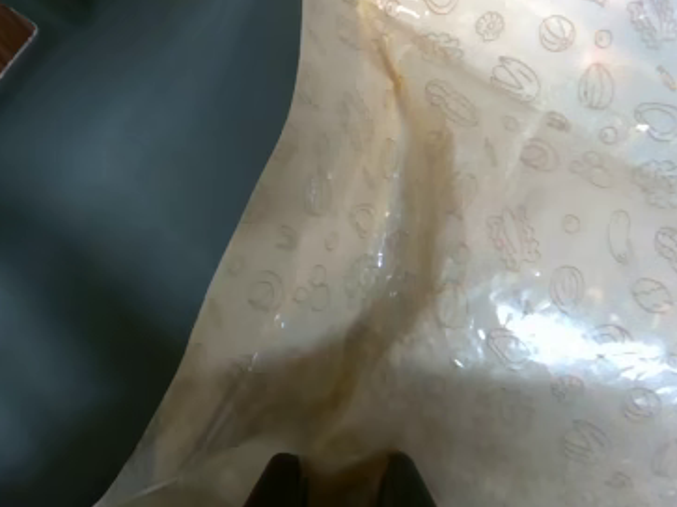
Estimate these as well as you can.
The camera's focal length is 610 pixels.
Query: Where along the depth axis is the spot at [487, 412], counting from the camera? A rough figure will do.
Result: I'd estimate 9 centimetres.
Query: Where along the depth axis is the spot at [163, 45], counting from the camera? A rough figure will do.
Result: I'd estimate 11 centimetres.
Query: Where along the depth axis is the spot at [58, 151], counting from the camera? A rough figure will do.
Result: I'd estimate 11 centimetres.
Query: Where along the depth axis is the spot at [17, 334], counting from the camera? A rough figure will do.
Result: I'd estimate 11 centimetres.
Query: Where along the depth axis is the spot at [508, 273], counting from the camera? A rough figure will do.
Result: I'd estimate 10 centimetres.
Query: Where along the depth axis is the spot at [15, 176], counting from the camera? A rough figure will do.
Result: I'd estimate 11 centimetres.
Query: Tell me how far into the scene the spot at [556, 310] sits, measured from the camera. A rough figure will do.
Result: 10 centimetres, roughly.
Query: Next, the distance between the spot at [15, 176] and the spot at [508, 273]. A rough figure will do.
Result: The distance is about 9 centimetres.
